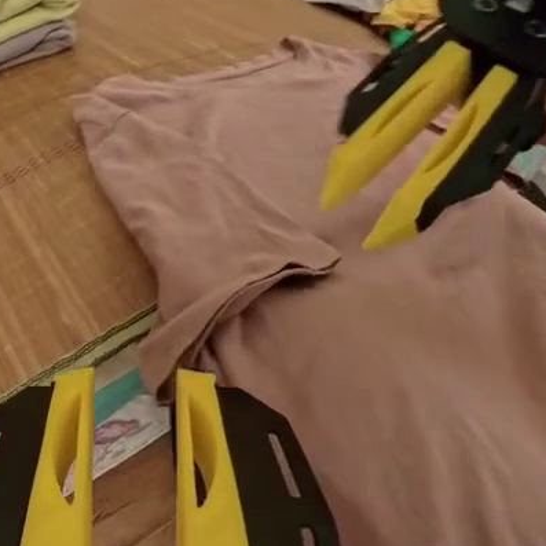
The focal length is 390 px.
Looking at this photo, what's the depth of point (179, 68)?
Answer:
It's 376 mm away.
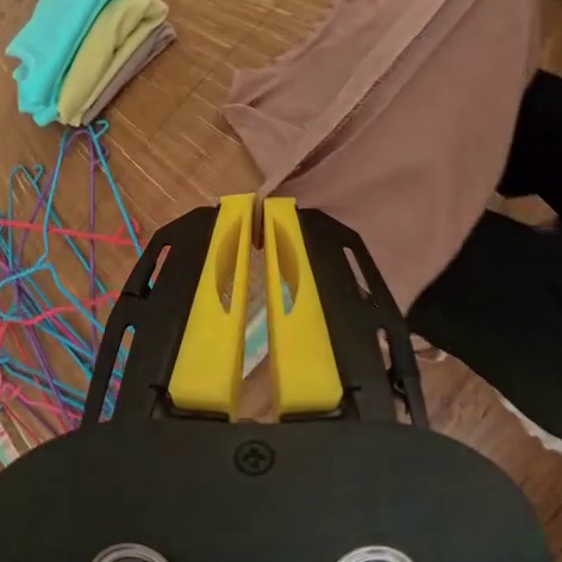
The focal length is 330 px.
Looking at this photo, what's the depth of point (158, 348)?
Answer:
It's 74 mm away.
